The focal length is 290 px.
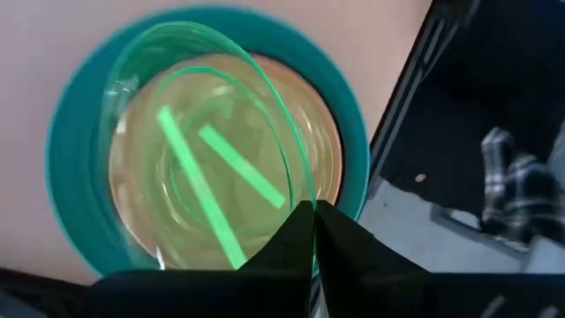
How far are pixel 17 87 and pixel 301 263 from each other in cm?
28.2

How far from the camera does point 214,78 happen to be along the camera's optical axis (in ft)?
0.786

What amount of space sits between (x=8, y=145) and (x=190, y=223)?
15.8cm

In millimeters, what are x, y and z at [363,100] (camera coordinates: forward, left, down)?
(304, -83, -66)

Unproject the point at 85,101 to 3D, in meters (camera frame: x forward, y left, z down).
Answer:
(0.226, 0.159, -0.049)

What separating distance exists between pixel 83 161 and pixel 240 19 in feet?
0.582

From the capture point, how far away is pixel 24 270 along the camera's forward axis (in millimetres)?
247

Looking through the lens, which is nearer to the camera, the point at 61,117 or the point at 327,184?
the point at 61,117

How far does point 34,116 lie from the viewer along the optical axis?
0.755 ft

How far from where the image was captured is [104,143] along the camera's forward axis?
0.799ft

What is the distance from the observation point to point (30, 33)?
220 mm

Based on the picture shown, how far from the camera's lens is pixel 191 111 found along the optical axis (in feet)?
0.791

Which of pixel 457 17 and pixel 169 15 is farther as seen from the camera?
pixel 457 17

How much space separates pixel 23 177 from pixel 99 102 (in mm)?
89

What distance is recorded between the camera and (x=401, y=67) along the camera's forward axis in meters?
0.309

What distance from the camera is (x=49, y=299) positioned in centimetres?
25.0

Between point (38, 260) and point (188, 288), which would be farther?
point (38, 260)

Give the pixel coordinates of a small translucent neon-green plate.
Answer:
[212,132]
